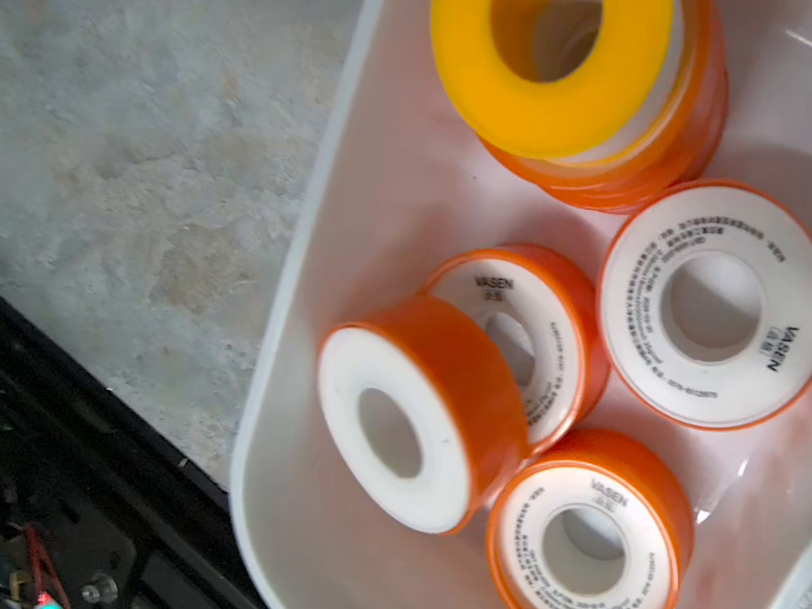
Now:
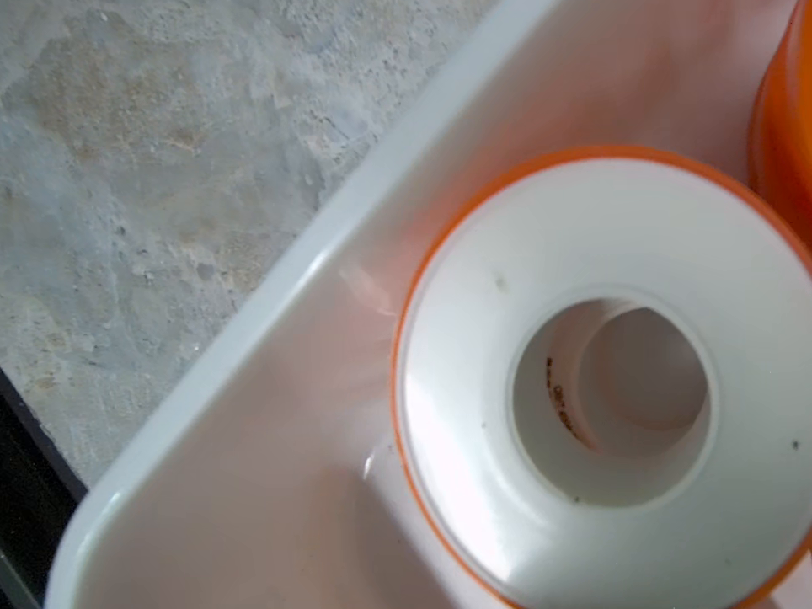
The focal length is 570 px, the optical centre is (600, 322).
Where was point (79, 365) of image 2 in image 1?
[227, 435]
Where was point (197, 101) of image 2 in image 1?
[243, 254]
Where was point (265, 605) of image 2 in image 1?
[354, 523]
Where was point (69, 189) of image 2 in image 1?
[194, 333]
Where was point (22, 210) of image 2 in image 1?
[175, 355]
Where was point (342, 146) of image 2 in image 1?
hidden
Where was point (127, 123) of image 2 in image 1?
[212, 282]
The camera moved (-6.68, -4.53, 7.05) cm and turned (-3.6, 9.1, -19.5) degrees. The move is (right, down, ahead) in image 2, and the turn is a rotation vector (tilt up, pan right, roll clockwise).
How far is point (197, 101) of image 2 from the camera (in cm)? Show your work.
Match in image 1: (243, 254)
Lens distortion: small, but non-square pixels can throw off triangulation
Depth ≈ 14.3 cm
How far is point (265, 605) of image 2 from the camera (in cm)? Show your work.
Match in image 1: (354, 523)
Lens distortion: small, but non-square pixels can throw off triangulation
Depth ≈ 13.6 cm
